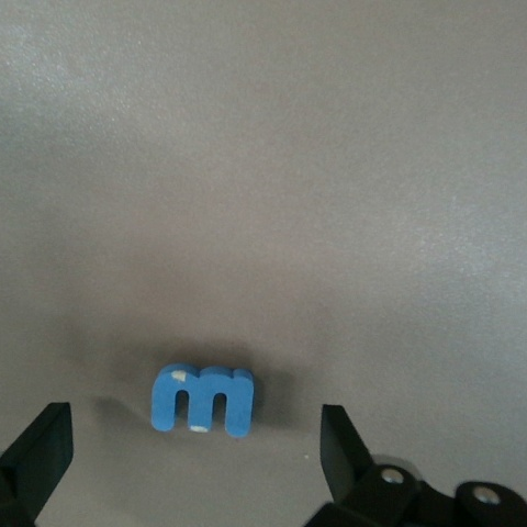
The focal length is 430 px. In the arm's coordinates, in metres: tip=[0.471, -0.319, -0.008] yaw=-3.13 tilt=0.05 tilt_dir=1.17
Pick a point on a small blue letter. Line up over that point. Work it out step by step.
Small blue letter: at (205, 383)
Going straight down, the gripper lands at: (196, 429)
Offset right in the image ≈ 0.005 m
Offset up in the image ≈ 0.023 m
Image right, in the arm's axes = (cos(yaw), sin(yaw)) = (cos(-3.13), sin(-3.13)) = (-1.000, -0.012)
Image up, in the arm's axes = (-sin(yaw), cos(yaw)) = (0.012, -1.000)
Move = offset right * image right + offset up * image up = 0.005 * (-1.000, -0.012) + 0.023 * (0.012, -1.000) = (-0.005, -0.023) m
Target = tip + move = (0.471, -0.319) + (-0.005, -0.023) = (0.466, -0.342) m
Distance to move = sqrt((-0.005)^2 + (-0.023)^2) = 0.024 m
Lined up before moving (within 0.02 m)? 0.024 >= 0.02, so no
